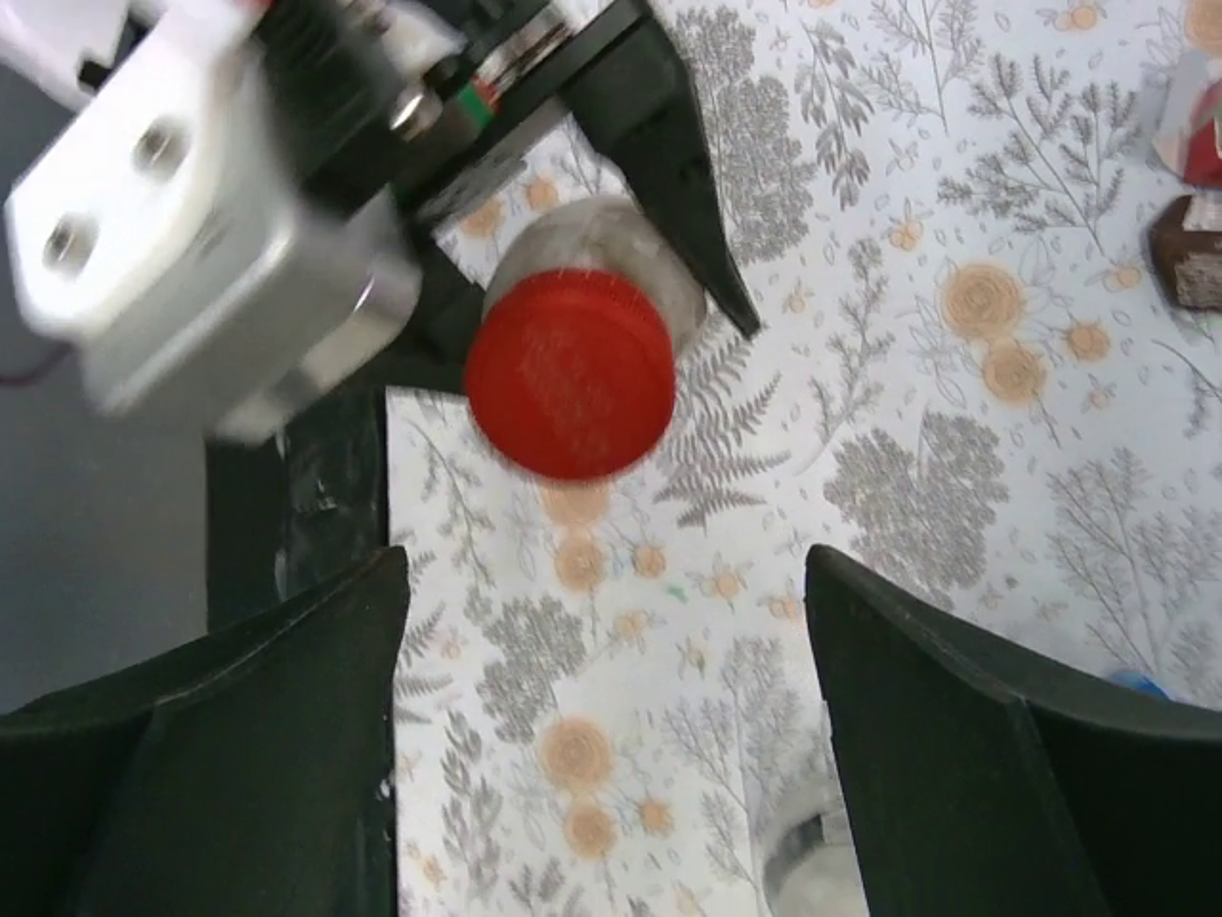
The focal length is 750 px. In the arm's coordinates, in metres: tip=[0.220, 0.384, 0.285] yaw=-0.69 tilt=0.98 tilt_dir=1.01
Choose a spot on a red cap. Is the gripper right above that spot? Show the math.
Red cap: at (569, 363)
Spot straight below the gripper: (702, 546)
Gap right in the picture ≈ -0.002 m
Gap up in the picture ≈ 0.035 m
Picture right, in the arm's axes = (cos(yaw), sin(yaw)) = (cos(-0.69), sin(-0.69)) = (0.771, -0.637)
Picture up, in the arm's axes = (-sin(yaw), cos(yaw)) = (0.637, 0.771)
Move = gap right × picture right + gap up × picture up = -0.002 × (0.771, -0.637) + 0.035 × (0.637, 0.771) = (0.021, 0.028) m
Target = tip + move = (0.220, 0.384) + (0.021, 0.028) = (0.241, 0.412) m
Distance to move = √(0.021² + 0.028²) = 0.035 m
Lined up (within 0.02 m)? 0.035 ≥ 0.02, so no
